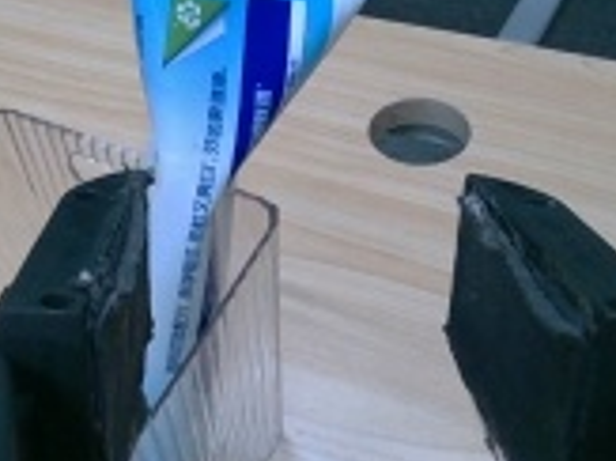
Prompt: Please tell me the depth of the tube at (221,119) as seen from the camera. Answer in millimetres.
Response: 179

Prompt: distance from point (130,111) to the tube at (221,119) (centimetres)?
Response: 27.4

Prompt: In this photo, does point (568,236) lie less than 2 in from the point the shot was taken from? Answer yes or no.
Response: No.

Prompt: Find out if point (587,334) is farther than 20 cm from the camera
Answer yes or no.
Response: No.

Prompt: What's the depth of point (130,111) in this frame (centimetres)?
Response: 43.9

